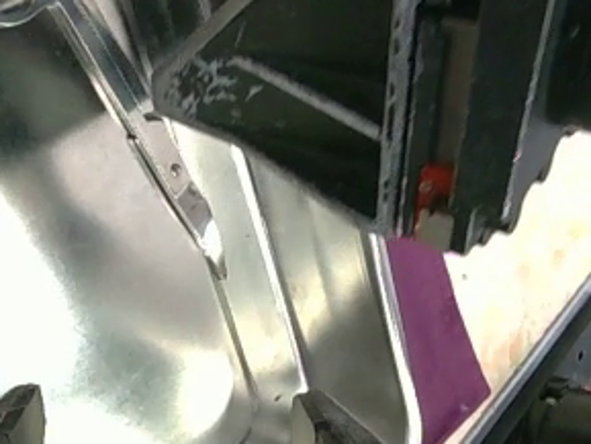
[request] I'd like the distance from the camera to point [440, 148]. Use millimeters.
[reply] Approximately 162 millimeters
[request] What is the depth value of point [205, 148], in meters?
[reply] Approximately 0.257 meters
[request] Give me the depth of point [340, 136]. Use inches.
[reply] Approximately 7.4 inches
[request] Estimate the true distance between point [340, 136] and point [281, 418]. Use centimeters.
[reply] Approximately 15.1 centimeters
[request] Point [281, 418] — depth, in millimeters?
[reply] Approximately 305 millimeters
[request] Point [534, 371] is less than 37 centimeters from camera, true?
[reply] No
